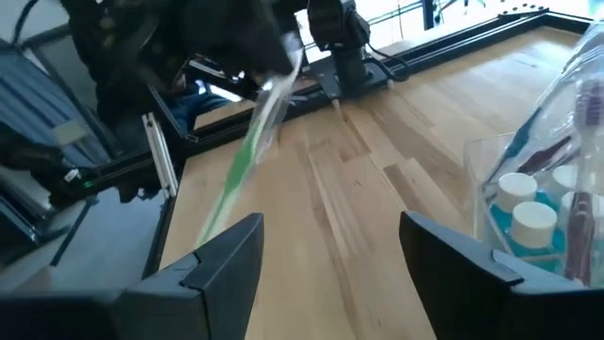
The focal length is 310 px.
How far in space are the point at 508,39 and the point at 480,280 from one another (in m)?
0.666

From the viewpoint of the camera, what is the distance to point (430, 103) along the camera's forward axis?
48.4 centimetres

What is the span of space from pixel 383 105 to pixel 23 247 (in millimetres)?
2627

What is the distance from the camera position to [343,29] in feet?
1.628

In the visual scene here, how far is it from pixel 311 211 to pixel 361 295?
0.424ft

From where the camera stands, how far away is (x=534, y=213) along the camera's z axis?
0.184 m

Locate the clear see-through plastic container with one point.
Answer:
(557, 202)

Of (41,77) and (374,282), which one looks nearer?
(374,282)

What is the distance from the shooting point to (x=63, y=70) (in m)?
1.311

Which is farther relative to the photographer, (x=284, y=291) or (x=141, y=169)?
(x=141, y=169)

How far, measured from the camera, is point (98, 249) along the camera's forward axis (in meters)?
1.818

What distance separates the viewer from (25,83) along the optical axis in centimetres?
215.2

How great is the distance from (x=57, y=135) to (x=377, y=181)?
1340 mm

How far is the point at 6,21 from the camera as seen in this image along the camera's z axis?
1908 mm

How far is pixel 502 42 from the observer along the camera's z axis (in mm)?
567

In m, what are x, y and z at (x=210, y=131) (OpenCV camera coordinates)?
(-0.194, -0.076, 0.611)

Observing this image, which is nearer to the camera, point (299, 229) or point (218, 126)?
point (299, 229)

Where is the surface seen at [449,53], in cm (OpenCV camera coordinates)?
(26.5, -21.8, 56.9)
